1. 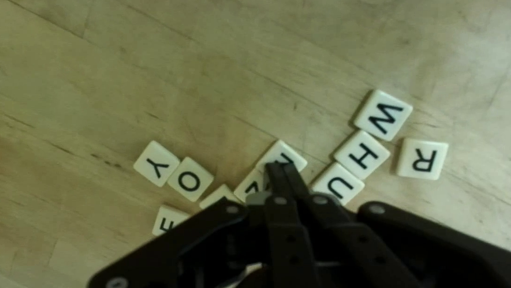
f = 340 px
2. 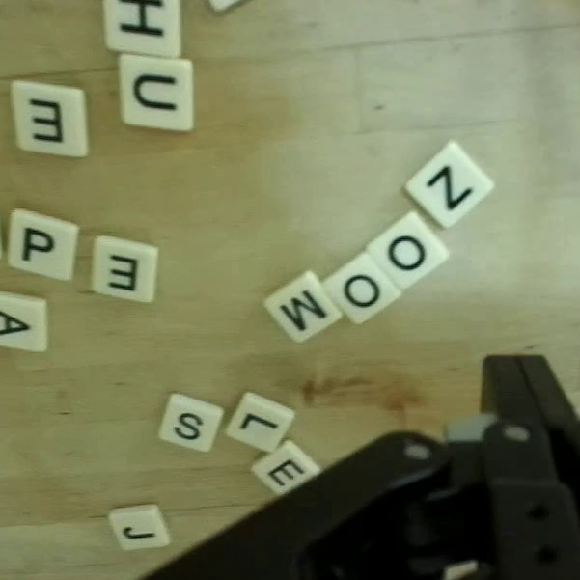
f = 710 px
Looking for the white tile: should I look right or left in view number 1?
right
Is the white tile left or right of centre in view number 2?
left
